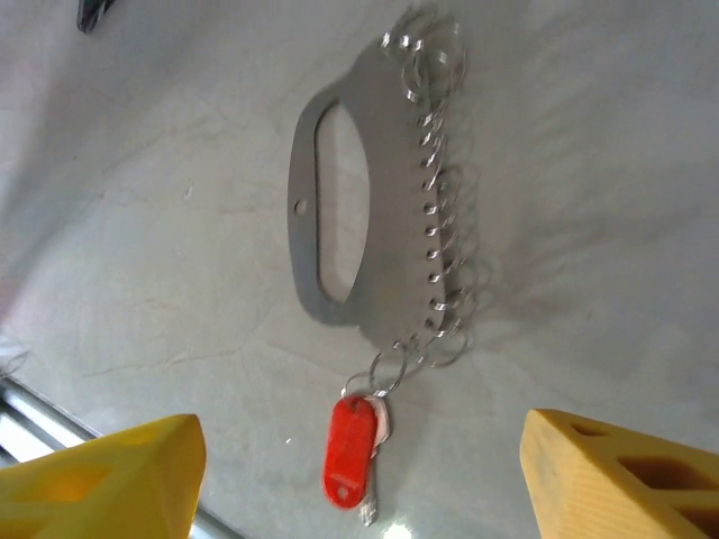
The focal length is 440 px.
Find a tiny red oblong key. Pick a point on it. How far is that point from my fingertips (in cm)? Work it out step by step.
Where the fingertips would meet: at (361, 437), depth ≈ 9.3 cm
Tiny red oblong key: at (353, 426), depth ≈ 19.3 cm
Forward = object depth - fingertip depth = 19.3 - 9.3 = 10.0 cm
Right of the fingertips ≈ -0.2 cm
Down from the fingertips ≈ 3.3 cm
Straight-line distance = √(forward² + right² + down²) = √(10.0² + (-0.2)² + 3.3²) = 10.5 cm
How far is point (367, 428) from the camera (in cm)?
19.0
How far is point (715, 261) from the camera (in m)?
0.145
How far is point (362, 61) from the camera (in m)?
0.223
